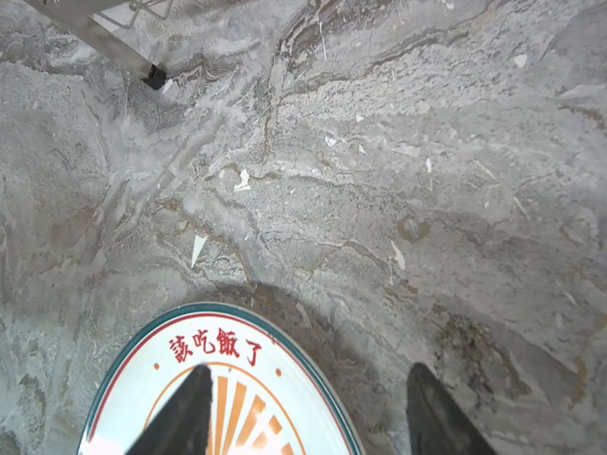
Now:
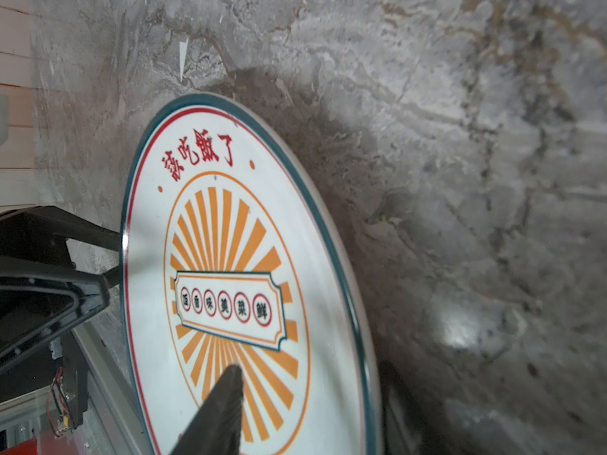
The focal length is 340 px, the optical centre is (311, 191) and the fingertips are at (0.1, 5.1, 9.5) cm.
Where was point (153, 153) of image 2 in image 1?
[162, 335]
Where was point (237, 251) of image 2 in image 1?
[245, 442]
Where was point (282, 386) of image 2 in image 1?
out of view
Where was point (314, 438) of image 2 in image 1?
out of view
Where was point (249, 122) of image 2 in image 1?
[286, 343]
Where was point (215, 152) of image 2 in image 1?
[236, 350]
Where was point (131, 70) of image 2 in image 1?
[123, 233]
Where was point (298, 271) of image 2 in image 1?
out of view
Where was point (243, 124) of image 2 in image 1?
[280, 343]
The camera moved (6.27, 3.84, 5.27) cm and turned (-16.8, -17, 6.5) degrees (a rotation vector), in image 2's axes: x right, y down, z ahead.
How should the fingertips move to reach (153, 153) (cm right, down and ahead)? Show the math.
Same point in image 1: (162, 335)
Lens distortion: small
Corrected for the turn = (162, 335) rotated by (16.8, 17, -6.5) degrees = (287, 230)
Disparity in x = 287 − 153 = 134 px
Pixels from centre = 287 − 311 = -24 px
Depth = (focal length × move right − pixels from centre × move ahead) / disparity = (340 × 6.27 − (-24) × 5.27) / 134 = (2131.8 − (-126.48)) / 134 = 2258.28 / 134 = 16.9 cm
Right of the camera = (x − centre x) × depth / focal length = (153 − 311) × 16.9 / 340 = -7.9 cm
Down from the camera = (y − centre y) × depth / focal length = (153 − 191) × 16.9 / 340 = -1.9 cm
Offset = (right, down, depth) − fingertips = (-7.9, -1.9, 16.9) − (0.1, 5.1, 9.5) = (-8.0, -7.0, 7.4) cm
Between the fingers? no
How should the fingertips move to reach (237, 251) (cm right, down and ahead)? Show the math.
Same point in image 1: (245, 442)
Lens distortion: small
Corrected for the turn = (245, 442) rotated by (16.8, 17, -6.5) degrees = (369, 311)
Disparity in x = 369 − 237 = 132 px
Pixels from centre = 369 − 311 = 58 px
Depth = (focal length × move right − pixels from centre × move ahead) / disparity = (340 × 6.27 − 58 × 5.27) / 132 = (2131.8 − 305.66) / 132 = 1826.14 / 132 = 13.8 cm
Right of the camera = (x − centre x) × depth / focal length = (237 − 311) × 13.8 / 340 = -3.0 cm
Down from the camera = (y − centre y) × depth / focal length = (251 − 191) × 13.8 / 340 = 2.4 cm
Offset = (right, down, depth) − fingertips = (-3.0, 2.4, 13.8) − (0.1, 5.1, 9.5) = (-3.1, -2.7, 4.3) cm
Between the fingers? no
